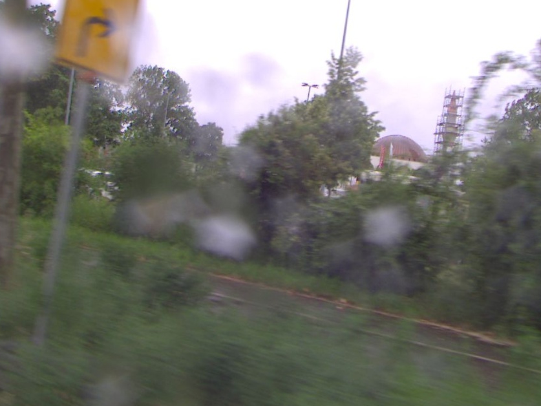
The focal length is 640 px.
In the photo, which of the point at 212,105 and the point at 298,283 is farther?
the point at 298,283

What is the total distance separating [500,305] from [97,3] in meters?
7.77

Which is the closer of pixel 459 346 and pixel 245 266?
pixel 459 346

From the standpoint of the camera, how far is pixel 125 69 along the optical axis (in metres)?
3.94

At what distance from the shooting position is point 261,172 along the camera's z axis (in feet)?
40.1

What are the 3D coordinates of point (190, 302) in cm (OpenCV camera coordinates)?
(-83, 100, 669)

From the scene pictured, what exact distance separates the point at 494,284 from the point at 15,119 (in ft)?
22.1

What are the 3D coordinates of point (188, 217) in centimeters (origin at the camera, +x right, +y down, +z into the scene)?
(-199, 35, 1572)

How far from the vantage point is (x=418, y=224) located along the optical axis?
11068mm

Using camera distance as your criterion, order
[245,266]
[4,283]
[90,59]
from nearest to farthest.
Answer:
[90,59] → [4,283] → [245,266]

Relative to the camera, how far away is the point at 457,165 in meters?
10.7

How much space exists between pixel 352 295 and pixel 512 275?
2.55 meters

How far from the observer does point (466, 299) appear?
939cm

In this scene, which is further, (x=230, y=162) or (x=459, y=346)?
(x=230, y=162)

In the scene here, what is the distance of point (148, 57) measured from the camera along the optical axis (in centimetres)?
384

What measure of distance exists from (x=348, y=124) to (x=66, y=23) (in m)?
17.4

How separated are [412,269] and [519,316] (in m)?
3.29

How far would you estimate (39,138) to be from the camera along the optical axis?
16886mm

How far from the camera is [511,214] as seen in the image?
885cm

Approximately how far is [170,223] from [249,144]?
3.22 metres

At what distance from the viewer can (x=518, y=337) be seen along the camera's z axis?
8.62 meters

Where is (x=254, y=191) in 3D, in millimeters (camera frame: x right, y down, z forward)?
(-288, -227, 12559)

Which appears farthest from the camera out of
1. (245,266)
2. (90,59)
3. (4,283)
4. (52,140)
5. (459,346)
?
(52,140)
